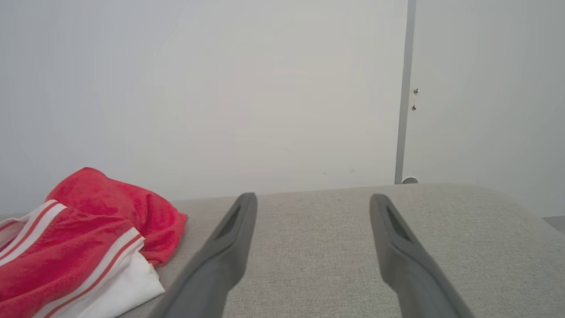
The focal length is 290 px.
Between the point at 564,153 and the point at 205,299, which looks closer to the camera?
the point at 205,299

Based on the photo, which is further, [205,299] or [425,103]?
[425,103]

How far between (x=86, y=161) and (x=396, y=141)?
2.162 ft

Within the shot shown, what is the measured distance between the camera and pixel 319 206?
1.367 ft

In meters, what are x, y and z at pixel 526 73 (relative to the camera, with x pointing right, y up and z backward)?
(0.536, 0.188, -0.572)

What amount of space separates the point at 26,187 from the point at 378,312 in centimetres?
76.2

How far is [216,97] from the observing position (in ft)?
1.89

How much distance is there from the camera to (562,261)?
0.28m

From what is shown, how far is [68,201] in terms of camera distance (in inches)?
12.23

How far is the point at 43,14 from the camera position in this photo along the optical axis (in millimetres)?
521

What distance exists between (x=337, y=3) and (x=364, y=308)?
1.603 feet

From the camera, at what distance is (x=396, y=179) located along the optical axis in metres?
0.65

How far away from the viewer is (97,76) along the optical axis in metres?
0.56

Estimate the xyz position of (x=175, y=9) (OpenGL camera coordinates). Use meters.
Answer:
(-0.188, 0.264, -0.515)

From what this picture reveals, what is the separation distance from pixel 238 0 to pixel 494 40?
0.52 meters

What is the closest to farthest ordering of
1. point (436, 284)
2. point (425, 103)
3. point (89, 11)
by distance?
point (436, 284)
point (89, 11)
point (425, 103)

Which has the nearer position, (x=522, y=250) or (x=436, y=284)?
(x=436, y=284)

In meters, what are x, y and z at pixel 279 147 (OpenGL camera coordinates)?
(-0.005, 0.025, -0.616)

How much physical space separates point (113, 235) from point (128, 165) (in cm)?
38.9

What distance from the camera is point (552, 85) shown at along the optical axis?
1.898 feet

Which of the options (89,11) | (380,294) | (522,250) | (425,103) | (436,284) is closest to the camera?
(436,284)

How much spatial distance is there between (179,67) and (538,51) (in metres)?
0.75

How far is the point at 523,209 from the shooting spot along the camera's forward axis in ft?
1.24
